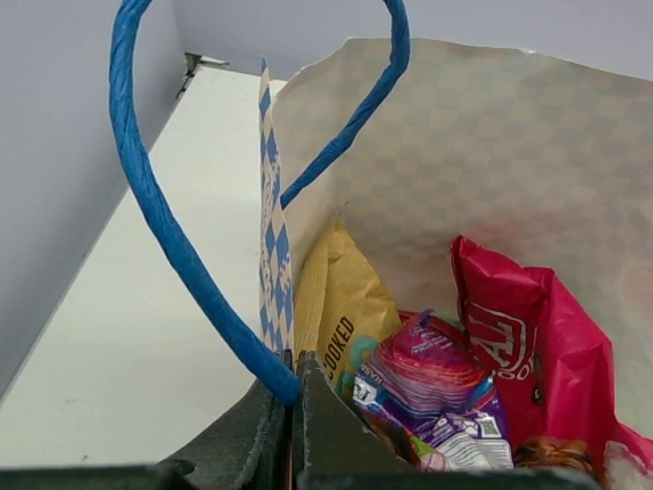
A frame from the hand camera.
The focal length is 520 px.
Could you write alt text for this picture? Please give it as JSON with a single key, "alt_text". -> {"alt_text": "A robot gripper reaching toward an open gift bag with a blue handle, holding several colorful snack packets."}
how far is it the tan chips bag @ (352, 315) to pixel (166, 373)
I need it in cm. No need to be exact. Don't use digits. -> nineteen centimetres
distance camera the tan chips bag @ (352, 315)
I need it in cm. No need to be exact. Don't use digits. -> thirty centimetres
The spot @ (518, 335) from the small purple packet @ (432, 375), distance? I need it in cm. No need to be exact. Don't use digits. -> eight centimetres
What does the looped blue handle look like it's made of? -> Twisted paper cord
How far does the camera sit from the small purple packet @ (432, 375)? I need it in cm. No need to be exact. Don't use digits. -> twenty-six centimetres
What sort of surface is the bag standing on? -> It appears to be standing on a plain white surface beside pale grey walls.
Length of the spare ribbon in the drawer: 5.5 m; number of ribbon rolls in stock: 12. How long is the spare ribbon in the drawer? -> The spare ribbon in the drawer is 5.5 m long.
